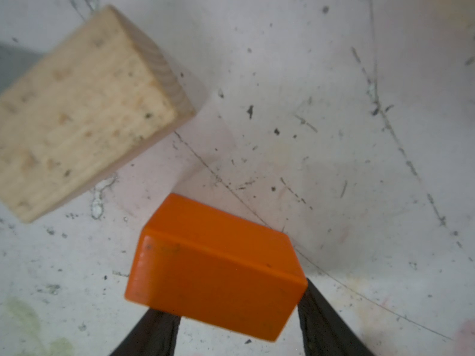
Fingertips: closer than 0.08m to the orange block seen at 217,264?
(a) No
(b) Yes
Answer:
(b)
